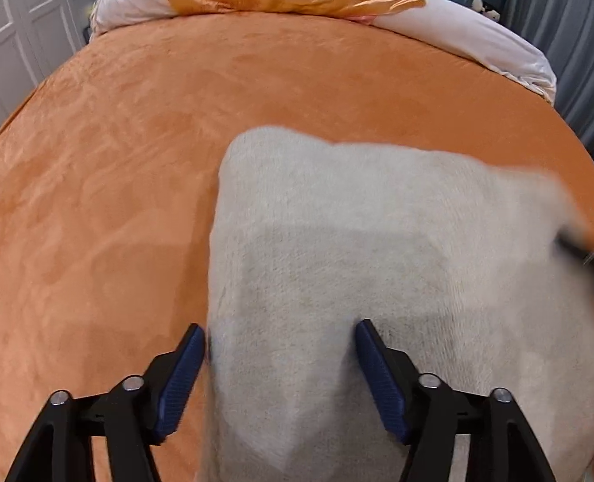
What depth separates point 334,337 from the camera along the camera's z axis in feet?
0.395

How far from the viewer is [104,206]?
20.1 cm

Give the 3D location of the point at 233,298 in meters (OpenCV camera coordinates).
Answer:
(-0.030, 0.027, 0.125)

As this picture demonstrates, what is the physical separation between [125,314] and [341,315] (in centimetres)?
14.1

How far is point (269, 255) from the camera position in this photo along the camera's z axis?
0.136 meters

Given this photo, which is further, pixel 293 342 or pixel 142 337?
pixel 142 337

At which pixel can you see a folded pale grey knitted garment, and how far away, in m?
[366, 250], 0.143 m

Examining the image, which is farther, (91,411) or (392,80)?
(392,80)

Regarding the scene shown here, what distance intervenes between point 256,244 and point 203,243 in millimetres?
69

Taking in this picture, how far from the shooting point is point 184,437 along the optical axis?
0.120 metres

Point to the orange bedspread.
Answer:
(100, 183)

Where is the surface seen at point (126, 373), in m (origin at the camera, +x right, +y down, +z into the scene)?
(-0.108, 0.083, 0.135)

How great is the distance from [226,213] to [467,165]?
7.57 inches

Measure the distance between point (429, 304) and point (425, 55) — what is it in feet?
2.118

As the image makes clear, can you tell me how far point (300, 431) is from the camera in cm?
9.9

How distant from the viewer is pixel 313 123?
0.899ft

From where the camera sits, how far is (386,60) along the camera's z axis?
0.414 m

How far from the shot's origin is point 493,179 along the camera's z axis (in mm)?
188
